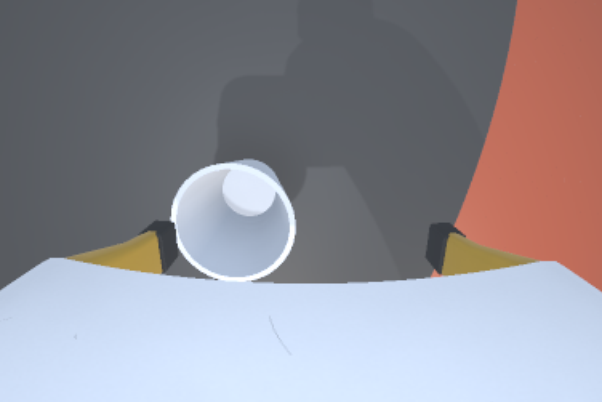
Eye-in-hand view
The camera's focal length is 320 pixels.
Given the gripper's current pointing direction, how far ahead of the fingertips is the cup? 9.5 cm
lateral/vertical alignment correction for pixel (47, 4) left: 23.4 cm / up: 16.0 cm
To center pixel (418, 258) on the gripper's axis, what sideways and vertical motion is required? right: 10.0 cm / down: 7.0 cm
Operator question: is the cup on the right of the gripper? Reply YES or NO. NO
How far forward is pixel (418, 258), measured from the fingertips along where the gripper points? 11.8 cm
